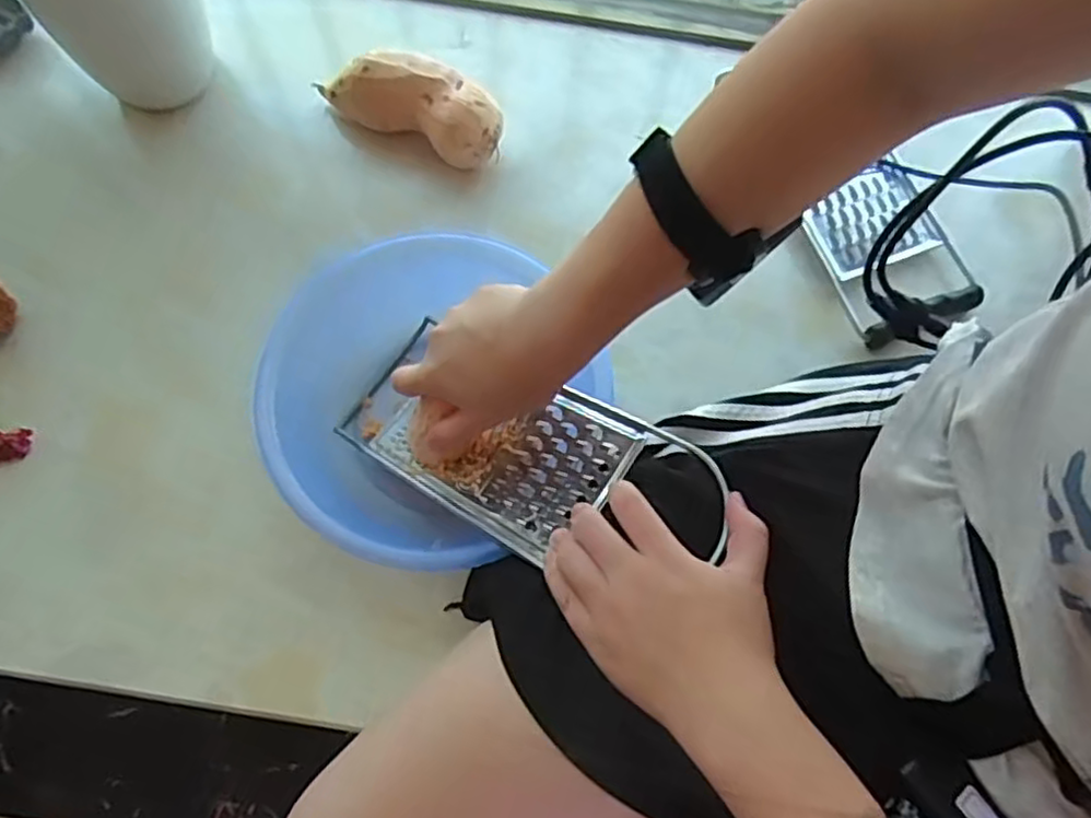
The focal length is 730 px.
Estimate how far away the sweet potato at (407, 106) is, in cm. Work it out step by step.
Opposite edges: (314, 83), (490, 161)
Physical size ~ 15.7 cm
Apparent size = sqrt((490 - 314)**2 + (161 - 83)**2) = 193 px
Distance = focal length * physical size / apparent size = 730 * 15.7 / 193 = 59.4 cm
